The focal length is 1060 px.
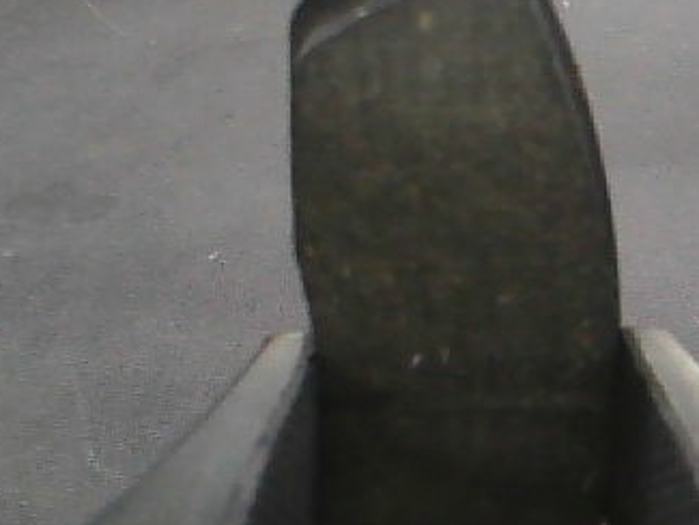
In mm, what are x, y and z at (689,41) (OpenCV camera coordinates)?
(263, -170, 795)

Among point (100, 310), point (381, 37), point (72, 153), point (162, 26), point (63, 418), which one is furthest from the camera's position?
point (162, 26)

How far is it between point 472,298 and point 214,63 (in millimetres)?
756

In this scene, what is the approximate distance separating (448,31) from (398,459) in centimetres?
4.8

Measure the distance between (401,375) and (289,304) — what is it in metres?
0.457

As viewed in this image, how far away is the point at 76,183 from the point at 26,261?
0.083m

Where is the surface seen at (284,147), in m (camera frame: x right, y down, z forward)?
(-0.043, -0.077, 0.717)

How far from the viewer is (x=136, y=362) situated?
0.552 metres

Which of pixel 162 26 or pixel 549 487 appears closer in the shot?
pixel 549 487

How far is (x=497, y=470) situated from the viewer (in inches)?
4.76

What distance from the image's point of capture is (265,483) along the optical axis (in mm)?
98

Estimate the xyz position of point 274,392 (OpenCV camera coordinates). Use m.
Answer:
(-0.007, 0.013, 0.111)

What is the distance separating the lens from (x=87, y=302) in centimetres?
59.7

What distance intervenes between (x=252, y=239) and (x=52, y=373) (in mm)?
134

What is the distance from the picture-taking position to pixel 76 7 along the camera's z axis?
3.177 feet

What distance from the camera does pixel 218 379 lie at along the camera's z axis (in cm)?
53.3

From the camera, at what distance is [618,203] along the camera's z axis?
619 millimetres

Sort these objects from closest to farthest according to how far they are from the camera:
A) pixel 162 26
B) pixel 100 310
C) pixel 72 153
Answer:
pixel 100 310 → pixel 72 153 → pixel 162 26

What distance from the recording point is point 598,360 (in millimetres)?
116

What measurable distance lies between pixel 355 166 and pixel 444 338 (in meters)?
0.021

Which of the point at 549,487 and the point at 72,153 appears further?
the point at 72,153

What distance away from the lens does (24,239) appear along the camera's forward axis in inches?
25.86

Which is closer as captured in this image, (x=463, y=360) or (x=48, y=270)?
(x=463, y=360)
